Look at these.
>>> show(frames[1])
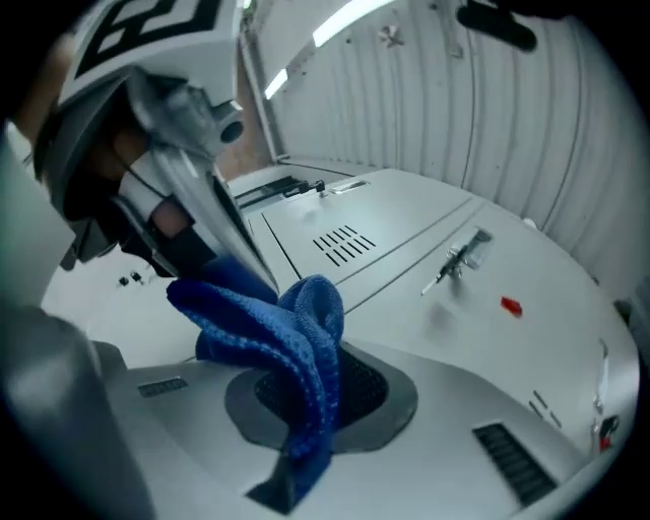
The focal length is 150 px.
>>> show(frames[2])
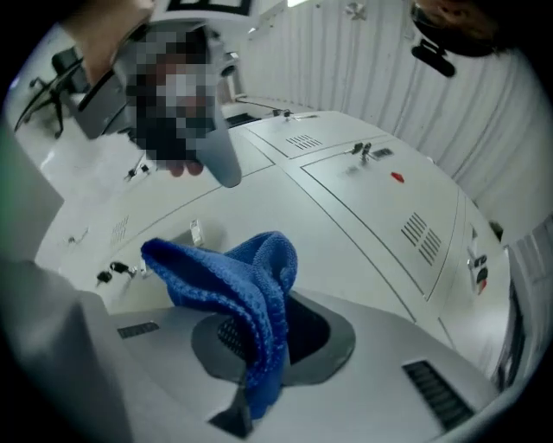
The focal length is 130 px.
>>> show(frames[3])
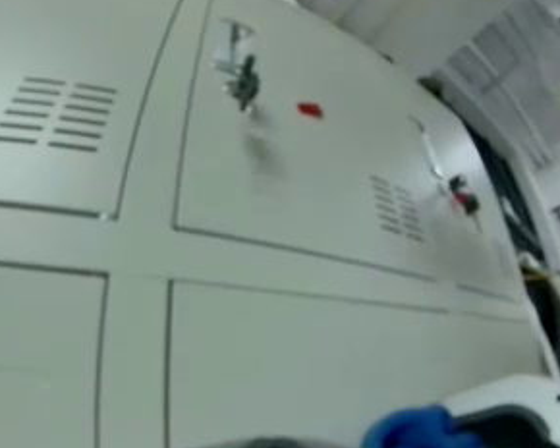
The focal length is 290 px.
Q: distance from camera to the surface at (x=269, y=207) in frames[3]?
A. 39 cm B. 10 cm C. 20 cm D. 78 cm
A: C
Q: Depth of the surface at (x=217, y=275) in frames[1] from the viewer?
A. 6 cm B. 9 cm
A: A
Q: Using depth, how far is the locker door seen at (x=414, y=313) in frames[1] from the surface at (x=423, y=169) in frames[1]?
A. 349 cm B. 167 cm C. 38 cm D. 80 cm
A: B
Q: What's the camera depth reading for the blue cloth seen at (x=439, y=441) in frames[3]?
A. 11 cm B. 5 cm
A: A
